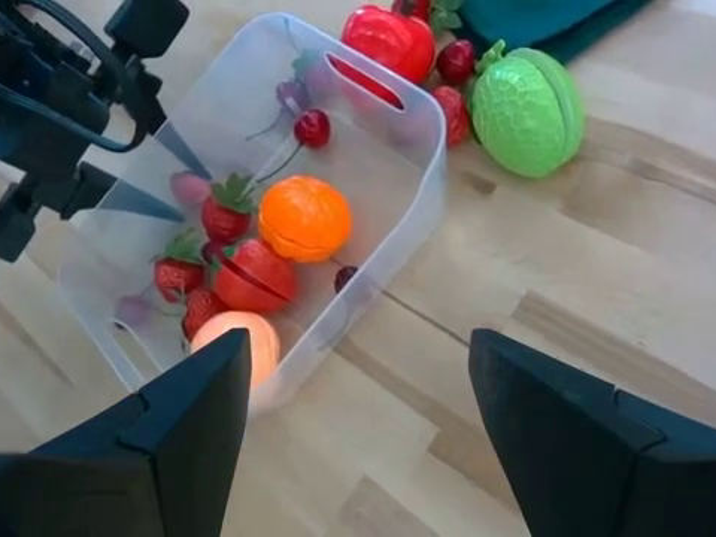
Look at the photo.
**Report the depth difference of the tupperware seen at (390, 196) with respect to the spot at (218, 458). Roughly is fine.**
219mm

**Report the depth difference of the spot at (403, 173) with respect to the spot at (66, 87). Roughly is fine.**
73mm

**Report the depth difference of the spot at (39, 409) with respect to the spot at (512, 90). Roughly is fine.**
94mm

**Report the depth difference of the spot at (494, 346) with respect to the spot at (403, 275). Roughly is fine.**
-186mm

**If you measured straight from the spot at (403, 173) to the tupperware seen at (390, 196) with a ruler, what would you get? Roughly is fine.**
16mm

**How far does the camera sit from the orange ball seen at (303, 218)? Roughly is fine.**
258mm

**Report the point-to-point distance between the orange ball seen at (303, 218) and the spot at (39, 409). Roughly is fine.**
256mm

